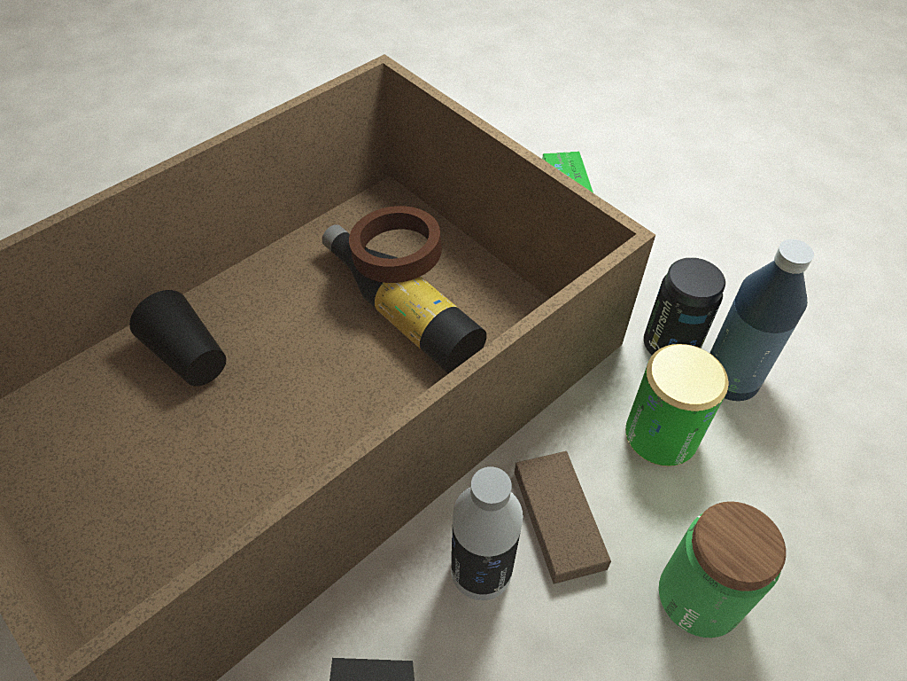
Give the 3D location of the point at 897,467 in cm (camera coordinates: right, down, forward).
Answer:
(44.4, 12.7, 77.8)

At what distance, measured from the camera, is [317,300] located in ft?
2.943

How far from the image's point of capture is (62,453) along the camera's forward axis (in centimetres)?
77.0

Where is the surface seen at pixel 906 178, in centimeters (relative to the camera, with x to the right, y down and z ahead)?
(61.0, -21.8, 104.8)

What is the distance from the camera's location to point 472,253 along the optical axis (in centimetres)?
94.7

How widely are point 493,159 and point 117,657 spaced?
1.912ft

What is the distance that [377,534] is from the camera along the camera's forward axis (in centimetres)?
69.9

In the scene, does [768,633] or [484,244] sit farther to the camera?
[484,244]

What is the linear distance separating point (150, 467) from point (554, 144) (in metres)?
0.669

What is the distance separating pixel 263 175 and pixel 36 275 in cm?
25.7

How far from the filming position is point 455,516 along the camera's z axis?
0.610 metres

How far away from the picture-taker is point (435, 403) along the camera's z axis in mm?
616

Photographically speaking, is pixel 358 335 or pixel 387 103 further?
pixel 387 103

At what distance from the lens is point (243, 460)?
0.768 metres

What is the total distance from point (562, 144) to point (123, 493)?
2.337 feet

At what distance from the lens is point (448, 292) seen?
90.8 centimetres

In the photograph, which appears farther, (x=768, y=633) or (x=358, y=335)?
(x=358, y=335)
